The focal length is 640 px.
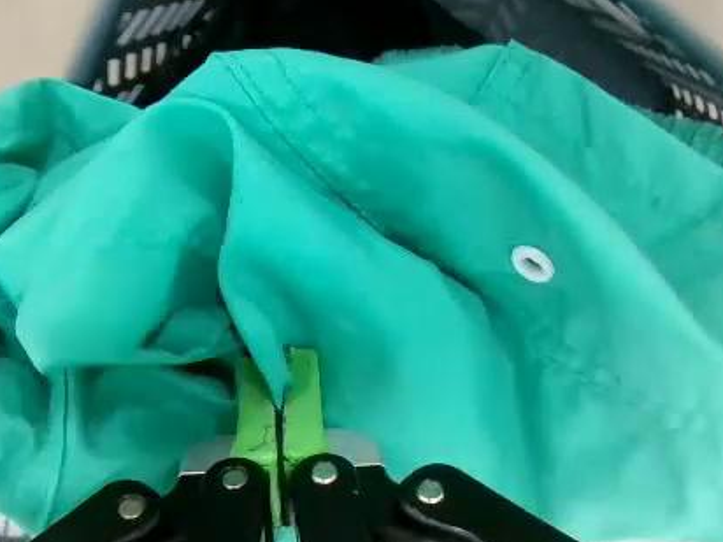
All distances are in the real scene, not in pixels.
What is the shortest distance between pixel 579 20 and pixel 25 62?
0.937 ft

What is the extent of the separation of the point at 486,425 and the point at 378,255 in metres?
0.05

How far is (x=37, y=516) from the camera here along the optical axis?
11.5cm

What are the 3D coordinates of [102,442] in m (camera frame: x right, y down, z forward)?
(-0.052, 0.036, 0.120)

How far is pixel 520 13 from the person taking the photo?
26.5cm

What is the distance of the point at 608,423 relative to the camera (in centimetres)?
14.2

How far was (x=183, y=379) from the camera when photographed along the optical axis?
0.13 metres

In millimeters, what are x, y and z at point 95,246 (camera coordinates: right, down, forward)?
(-50, -5, 113)

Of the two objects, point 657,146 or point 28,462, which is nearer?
point 28,462

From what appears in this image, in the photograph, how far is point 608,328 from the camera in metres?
0.13

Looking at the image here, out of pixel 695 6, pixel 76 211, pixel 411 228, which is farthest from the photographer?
pixel 695 6

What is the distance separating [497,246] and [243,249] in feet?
0.17

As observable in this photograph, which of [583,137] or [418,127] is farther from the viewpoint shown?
[583,137]

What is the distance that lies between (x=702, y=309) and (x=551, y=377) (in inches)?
1.58

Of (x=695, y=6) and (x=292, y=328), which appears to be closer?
(x=292, y=328)

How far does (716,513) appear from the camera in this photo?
137 mm

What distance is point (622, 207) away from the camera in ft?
0.49

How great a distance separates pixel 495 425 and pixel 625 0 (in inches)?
4.65

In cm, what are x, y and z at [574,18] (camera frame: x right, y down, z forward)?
(9.8, -11.2, 26.2)

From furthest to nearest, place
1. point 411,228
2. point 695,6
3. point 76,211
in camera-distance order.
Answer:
point 695,6, point 411,228, point 76,211

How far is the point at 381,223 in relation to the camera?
13.4 cm

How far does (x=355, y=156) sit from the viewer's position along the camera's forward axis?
0.13m

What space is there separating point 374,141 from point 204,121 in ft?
0.11
